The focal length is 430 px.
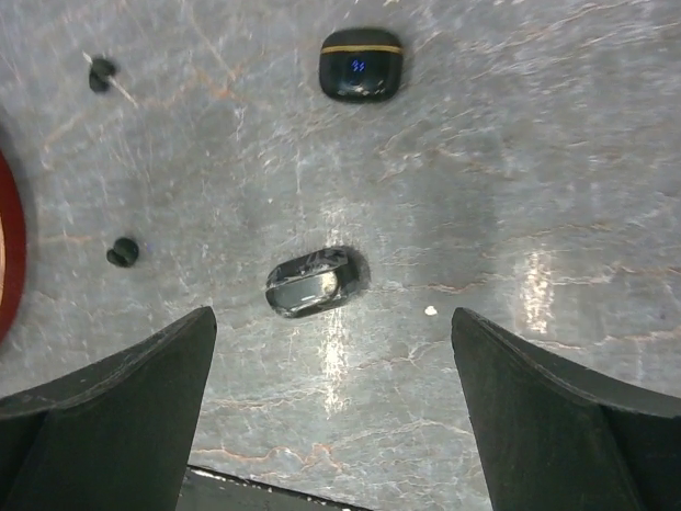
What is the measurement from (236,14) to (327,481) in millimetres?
346

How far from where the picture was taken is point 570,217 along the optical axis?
254mm

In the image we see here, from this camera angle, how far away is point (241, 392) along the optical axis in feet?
1.080

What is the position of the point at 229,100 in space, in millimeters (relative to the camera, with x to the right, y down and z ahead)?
(-81, -114, 313)

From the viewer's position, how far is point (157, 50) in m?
0.327

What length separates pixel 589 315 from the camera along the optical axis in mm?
255

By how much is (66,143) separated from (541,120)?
0.369 meters

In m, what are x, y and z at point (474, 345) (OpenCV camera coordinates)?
(0.039, 0.026, 0.124)

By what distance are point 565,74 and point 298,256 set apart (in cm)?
20.1

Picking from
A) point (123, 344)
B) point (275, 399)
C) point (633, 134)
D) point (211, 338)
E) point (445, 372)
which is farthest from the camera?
point (123, 344)

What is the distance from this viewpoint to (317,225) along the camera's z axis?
300mm

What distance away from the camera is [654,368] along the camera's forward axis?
0.810ft

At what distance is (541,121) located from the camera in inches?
10.01

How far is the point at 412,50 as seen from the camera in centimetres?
27.2

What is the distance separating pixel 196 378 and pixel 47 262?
1.090 ft

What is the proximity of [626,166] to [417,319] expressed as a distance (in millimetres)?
152

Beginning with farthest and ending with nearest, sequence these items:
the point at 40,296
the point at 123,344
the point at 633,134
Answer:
1. the point at 40,296
2. the point at 123,344
3. the point at 633,134

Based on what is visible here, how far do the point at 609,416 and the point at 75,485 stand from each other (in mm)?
85

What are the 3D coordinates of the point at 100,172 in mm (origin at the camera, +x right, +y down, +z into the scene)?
(-200, -69, 352)

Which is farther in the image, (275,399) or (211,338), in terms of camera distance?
(275,399)

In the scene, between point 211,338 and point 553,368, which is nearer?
point 553,368

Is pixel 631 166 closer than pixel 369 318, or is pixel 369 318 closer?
pixel 631 166

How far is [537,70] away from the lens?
25.3 centimetres
